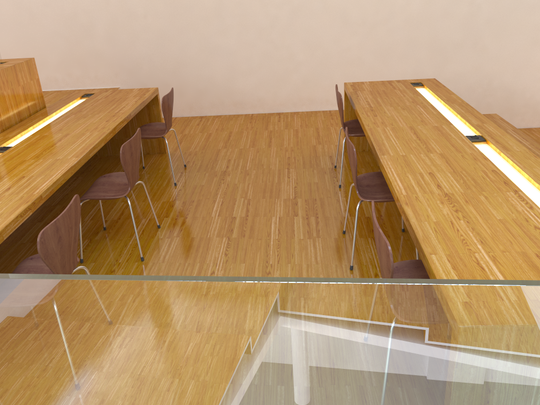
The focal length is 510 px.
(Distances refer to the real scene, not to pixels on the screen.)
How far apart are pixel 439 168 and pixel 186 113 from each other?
157 inches

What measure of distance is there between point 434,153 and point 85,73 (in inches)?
175

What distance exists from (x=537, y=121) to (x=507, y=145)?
12.0ft

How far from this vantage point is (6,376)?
1.58 metres

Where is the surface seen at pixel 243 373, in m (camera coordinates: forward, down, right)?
(1.46, 0.49, -0.08)

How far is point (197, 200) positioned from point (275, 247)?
0.93 m

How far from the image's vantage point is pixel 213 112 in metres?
5.86

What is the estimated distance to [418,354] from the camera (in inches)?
53.7

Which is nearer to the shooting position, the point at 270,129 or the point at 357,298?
the point at 357,298

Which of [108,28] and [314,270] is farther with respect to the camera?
[108,28]

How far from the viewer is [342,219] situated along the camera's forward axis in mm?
3304

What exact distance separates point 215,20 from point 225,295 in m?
4.66

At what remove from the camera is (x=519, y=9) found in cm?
527

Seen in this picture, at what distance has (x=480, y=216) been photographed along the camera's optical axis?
1.94m

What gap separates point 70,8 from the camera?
214 inches

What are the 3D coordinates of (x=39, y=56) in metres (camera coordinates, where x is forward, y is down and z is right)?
(5.66, -1.63, -2.57)

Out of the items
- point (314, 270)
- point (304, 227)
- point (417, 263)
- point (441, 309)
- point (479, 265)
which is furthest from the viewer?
point (304, 227)

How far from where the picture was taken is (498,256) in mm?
1673

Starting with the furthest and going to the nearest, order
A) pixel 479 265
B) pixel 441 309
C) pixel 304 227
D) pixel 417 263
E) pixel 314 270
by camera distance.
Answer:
pixel 304 227, pixel 314 270, pixel 417 263, pixel 479 265, pixel 441 309

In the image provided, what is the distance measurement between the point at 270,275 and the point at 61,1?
14.1 feet

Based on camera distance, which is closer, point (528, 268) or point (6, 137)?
point (528, 268)

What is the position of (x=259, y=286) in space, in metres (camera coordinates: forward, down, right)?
(1.33, 0.22, -0.03)

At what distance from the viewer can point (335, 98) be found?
574 centimetres
